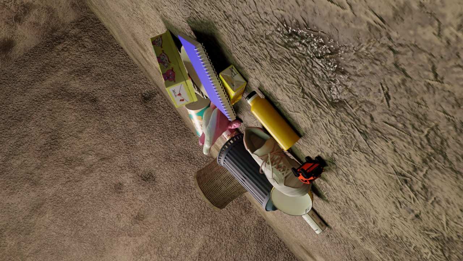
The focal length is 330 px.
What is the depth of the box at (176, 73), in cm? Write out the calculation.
Edge pixels: (157, 35), (186, 104)
True size ≈ 23.8 cm
Size in pixels = √((186 − 157)² + (104 − 35)²) = 75 px
Depth = focal length × true size ÷ size in pixels = 330 × 23.8 ÷ 75 = 104.7 cm
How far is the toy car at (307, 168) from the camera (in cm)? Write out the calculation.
Edge pixels: (298, 178), (323, 158)
True size ≈ 6.9 cm
Size in pixels = √((323 − 298)² + (178 − 158)²) = 32 px
Depth = focal length × true size ÷ size in pixels = 330 × 6.9 ÷ 32 = 71.2 cm
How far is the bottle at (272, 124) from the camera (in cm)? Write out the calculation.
Edge pixels: (249, 93), (293, 145)
True size ≈ 14.8 cm
Size in pixels = √((293 − 249)² + (145 − 93)²) = 68 px
Depth = focal length × true size ÷ size in pixels = 330 × 14.8 ÷ 68 = 71.8 cm
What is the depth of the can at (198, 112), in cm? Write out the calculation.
Edge pixels: (208, 98), (198, 136)
True size ≈ 14.8 cm
Size in pixels = √((208 − 198)² + (136 − 98)²) = 39 px
Depth = focal length × true size ÷ size in pixels = 330 × 14.8 ÷ 39 = 125.2 cm
